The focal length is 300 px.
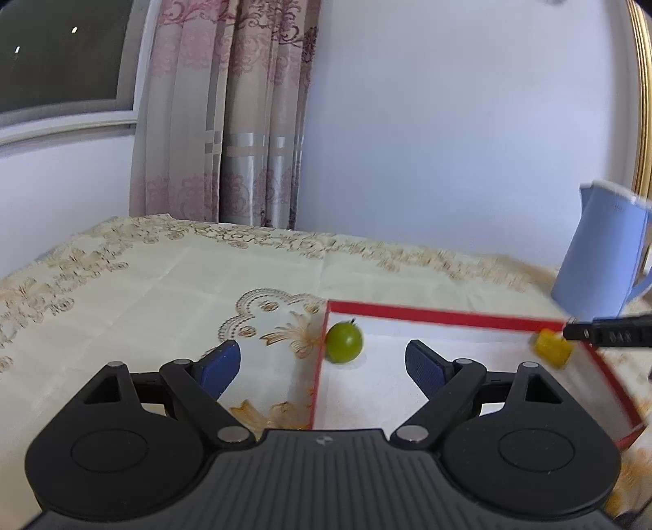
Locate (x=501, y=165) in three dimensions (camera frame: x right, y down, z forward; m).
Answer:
(0.669, -0.399, 0.962)

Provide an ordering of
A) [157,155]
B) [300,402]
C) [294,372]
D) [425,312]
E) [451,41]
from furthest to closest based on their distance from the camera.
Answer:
[451,41] > [157,155] > [425,312] > [294,372] > [300,402]

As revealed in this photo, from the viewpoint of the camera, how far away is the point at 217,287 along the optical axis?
14.18 inches

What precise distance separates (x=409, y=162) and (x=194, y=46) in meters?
0.84

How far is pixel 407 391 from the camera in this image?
23.4 cm

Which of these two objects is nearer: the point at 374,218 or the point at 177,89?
the point at 177,89

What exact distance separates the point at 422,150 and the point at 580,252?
2.607ft

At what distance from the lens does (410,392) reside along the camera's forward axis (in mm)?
234

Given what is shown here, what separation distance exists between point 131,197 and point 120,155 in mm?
136

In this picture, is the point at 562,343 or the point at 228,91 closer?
the point at 562,343

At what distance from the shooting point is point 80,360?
205mm

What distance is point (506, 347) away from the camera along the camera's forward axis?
0.968 ft

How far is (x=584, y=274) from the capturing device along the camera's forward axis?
363mm

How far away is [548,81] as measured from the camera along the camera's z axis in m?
0.77

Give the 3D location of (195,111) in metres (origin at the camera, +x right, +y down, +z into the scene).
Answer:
(-0.332, -0.414, 0.665)

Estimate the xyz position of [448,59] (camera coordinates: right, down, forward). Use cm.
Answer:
(47.2, -80.3, 88.3)

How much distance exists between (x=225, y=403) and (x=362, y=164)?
3.606 ft

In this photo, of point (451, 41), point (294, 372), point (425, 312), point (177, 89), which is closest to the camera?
point (294, 372)

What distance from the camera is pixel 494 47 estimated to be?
0.80m

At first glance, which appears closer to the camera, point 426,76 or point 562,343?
point 562,343

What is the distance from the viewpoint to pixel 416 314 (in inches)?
11.83

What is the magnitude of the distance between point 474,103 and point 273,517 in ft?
4.07

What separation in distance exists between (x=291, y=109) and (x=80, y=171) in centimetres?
73.2
